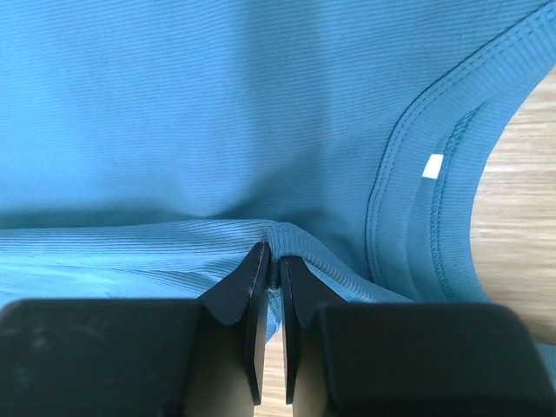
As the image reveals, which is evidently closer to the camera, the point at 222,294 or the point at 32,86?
the point at 222,294

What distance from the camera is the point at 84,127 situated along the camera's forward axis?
173mm

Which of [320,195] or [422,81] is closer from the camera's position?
[422,81]

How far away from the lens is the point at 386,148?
0.485 feet

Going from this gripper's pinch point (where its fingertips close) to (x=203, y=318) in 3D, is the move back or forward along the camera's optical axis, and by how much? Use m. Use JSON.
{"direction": "back", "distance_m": 0.108}

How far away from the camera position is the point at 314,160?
0.514ft

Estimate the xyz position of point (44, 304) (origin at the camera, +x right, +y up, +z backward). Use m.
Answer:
(-0.024, -0.010, -0.035)

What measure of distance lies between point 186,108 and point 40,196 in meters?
0.117

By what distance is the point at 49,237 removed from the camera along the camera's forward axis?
0.202 meters

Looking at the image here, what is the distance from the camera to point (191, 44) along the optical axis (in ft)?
0.465

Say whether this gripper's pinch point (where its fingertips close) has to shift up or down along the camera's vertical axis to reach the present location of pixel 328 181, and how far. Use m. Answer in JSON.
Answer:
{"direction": "up", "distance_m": 0.031}

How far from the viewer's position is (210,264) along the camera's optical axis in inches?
7.20

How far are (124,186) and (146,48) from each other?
0.245 feet

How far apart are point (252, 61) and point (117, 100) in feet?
0.234

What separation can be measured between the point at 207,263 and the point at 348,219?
0.078 m

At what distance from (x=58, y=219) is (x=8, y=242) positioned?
1.42 inches

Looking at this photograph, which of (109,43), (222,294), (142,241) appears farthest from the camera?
(142,241)

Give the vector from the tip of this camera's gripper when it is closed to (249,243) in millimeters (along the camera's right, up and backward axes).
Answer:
(-11, 1, -16)

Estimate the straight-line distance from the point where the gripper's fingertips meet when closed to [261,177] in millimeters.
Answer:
36

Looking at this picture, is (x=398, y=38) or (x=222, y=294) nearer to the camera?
(x=222, y=294)

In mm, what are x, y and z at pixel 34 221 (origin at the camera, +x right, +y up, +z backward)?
(-155, -9, -213)

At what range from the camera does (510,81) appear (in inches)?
5.00

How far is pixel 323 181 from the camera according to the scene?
6.33 inches

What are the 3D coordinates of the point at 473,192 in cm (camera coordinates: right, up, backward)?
(8.7, 0.7, -15.0)

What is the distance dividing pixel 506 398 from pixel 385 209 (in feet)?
0.442

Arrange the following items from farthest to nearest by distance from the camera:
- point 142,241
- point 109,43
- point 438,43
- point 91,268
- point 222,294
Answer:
point 91,268 → point 142,241 → point 109,43 → point 438,43 → point 222,294

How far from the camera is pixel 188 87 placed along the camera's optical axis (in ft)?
0.498
